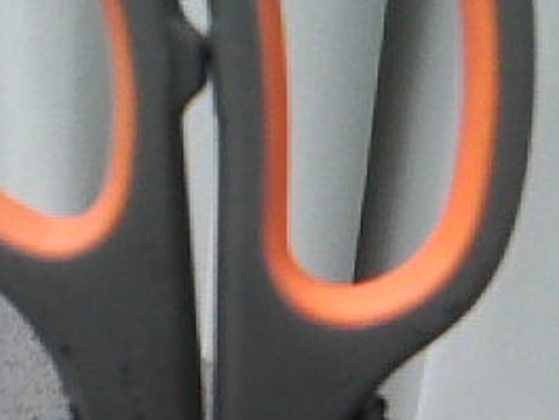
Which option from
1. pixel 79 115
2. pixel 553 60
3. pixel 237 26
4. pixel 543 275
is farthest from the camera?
pixel 79 115

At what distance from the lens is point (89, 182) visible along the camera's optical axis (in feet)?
1.742

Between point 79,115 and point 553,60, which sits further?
point 79,115

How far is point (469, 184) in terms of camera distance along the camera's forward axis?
0.100 meters

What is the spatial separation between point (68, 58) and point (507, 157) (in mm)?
422

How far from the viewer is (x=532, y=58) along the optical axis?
0.100 m

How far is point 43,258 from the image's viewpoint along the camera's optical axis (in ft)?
0.310

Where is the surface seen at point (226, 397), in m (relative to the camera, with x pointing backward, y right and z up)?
(-0.103, -0.005, -0.019)

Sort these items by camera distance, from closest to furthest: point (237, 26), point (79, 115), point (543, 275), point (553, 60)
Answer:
point (237, 26) → point (553, 60) → point (543, 275) → point (79, 115)

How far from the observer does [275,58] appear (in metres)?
0.093

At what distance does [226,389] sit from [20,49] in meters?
0.436

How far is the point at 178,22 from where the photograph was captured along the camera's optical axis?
9.3 cm

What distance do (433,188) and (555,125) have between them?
0.071m

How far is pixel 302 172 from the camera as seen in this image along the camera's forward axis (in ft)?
1.370

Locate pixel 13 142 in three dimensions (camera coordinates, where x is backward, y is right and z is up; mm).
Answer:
(-541, -141, 36)

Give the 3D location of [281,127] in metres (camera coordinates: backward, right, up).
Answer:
(-0.096, 0.000, 0.008)

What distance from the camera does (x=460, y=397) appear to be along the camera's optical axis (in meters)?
0.417

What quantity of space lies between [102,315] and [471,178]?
0.123ft

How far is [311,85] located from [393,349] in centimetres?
30.7

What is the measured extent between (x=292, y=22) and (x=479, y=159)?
0.301 metres

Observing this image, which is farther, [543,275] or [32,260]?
[543,275]

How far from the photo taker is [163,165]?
0.094 metres
